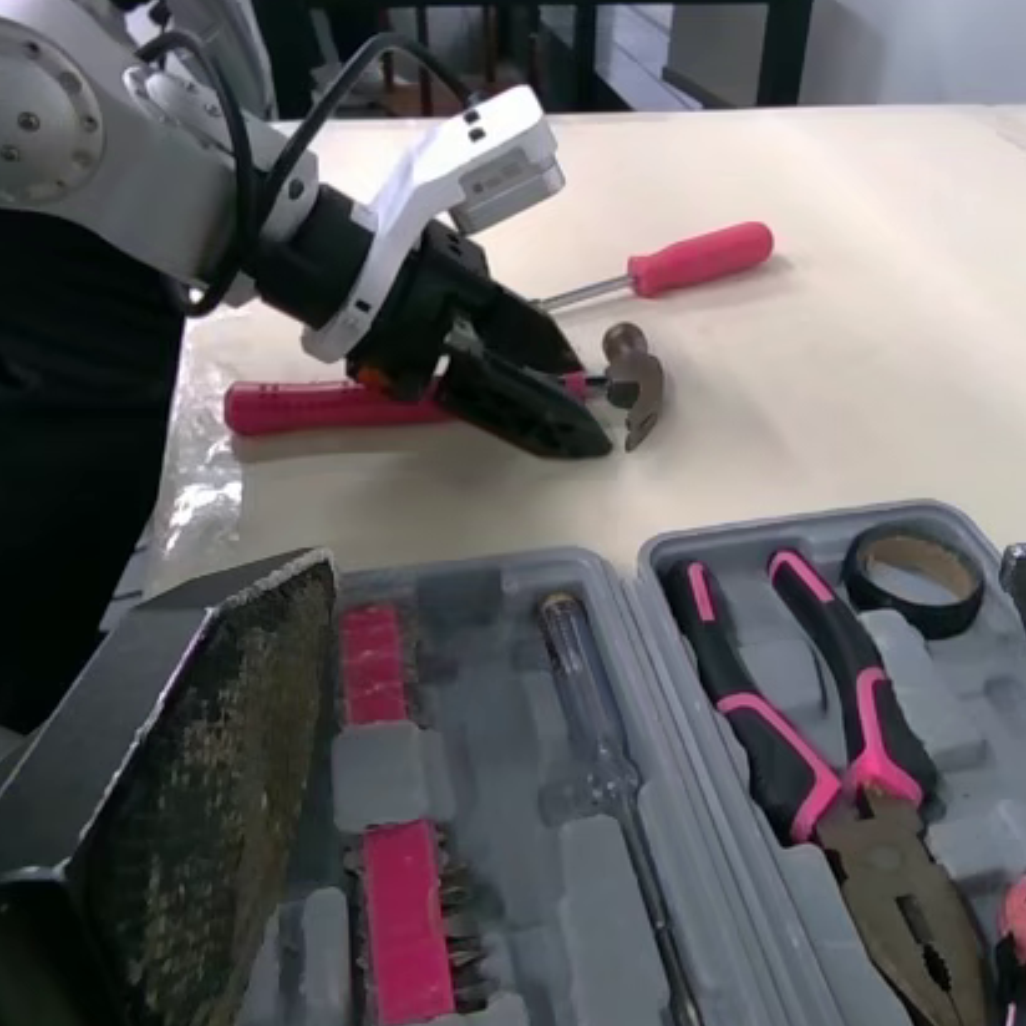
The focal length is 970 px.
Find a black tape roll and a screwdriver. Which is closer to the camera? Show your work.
Black tape roll: at (907, 546), depth ≈ 31.5 cm
Screwdriver: at (696, 260), depth ≈ 48.5 cm
Depths: 31.5 < 48.5
Answer: black tape roll
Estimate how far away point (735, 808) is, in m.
0.240
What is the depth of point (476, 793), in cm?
25.2
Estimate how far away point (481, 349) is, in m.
0.361
